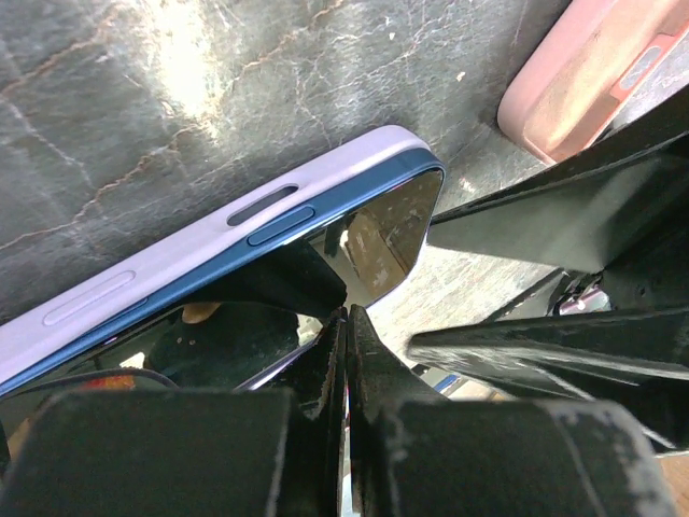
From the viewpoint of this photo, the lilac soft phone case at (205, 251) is 0.092 m away.
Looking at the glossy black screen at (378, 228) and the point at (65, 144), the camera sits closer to the point at (65, 144).
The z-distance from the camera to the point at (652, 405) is 0.123 m.
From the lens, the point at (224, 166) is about 0.096 m away.
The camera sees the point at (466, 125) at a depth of 0.144 m.
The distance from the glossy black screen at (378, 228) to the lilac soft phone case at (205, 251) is 0.050 m.
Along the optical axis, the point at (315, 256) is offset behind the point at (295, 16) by 0.031 m.
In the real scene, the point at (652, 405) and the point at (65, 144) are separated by 0.161 m, point to point.
